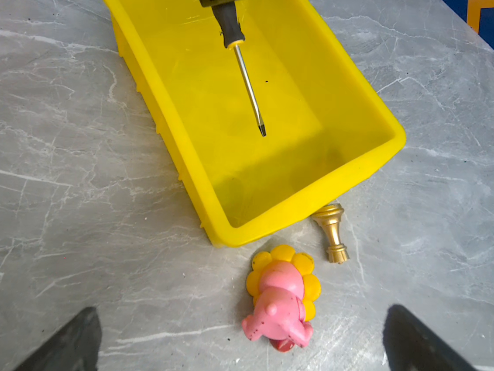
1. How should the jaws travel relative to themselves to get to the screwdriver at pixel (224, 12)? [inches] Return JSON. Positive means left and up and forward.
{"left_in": 0.6, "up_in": 3.1, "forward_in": 7.8}
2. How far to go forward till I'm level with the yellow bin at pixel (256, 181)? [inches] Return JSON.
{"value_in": 6.9}
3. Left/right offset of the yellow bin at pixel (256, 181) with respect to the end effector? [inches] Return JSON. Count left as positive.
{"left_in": -0.5}
